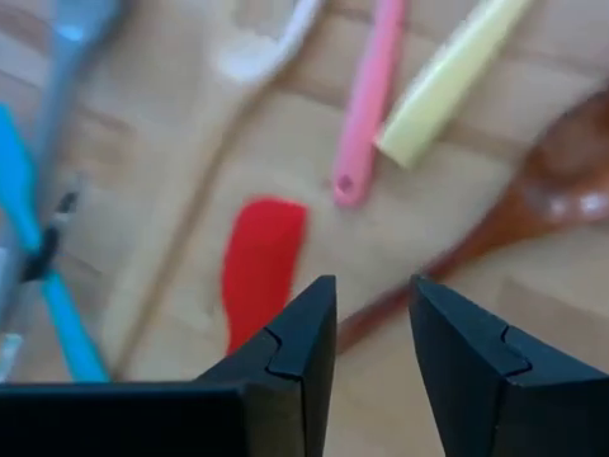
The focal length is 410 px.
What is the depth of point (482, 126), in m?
0.175
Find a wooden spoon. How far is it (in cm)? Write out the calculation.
Location: (572, 166)
Endpoints: (534, 146), (587, 223)
Apparent size = √((587 - 534)² + (223 - 146)²) = 93 px
True size ≈ 3.4 cm
Distance = focal length · true size / apparent size = 410 · 3.4 / 93 = 15.0 cm
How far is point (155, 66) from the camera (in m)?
0.238
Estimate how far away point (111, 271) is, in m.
0.238
